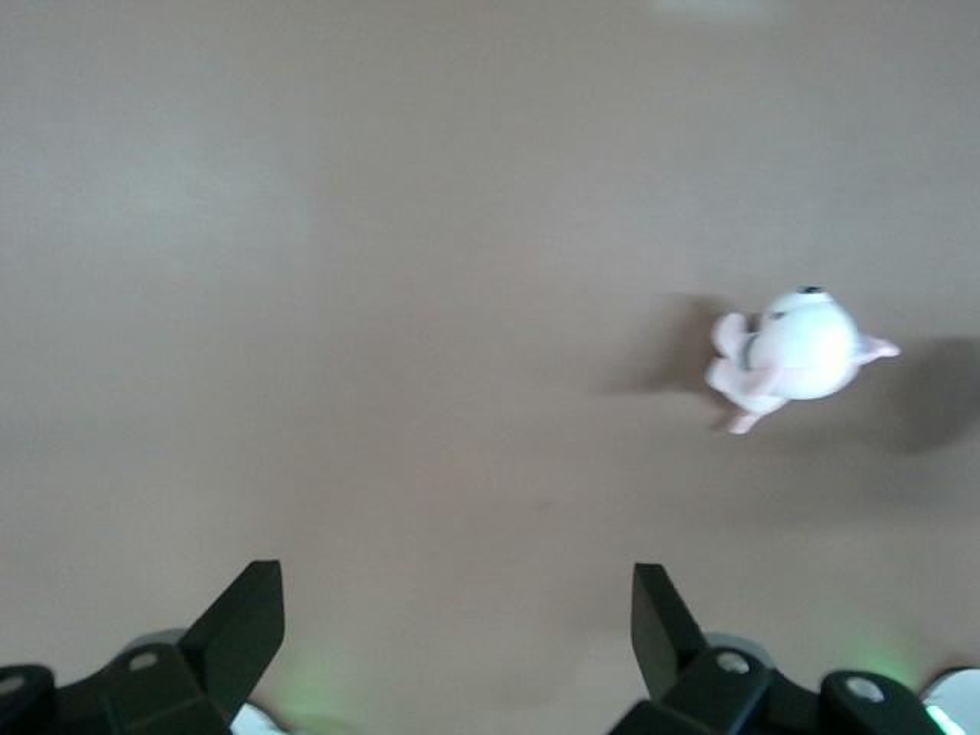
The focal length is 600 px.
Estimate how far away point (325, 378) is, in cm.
66.5
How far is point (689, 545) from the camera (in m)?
0.77
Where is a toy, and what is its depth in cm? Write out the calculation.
Pixel: (807, 351)
Endpoints: (774, 302), (817, 396)
Apparent size = √((817 − 774)² + (396 − 302)²) = 103 px
Physical size ≈ 10.5 cm
Depth = focal length × physical size ÷ apparent size = 600 × 10.5 ÷ 103 = 61.2 cm
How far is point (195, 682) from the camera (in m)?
0.11
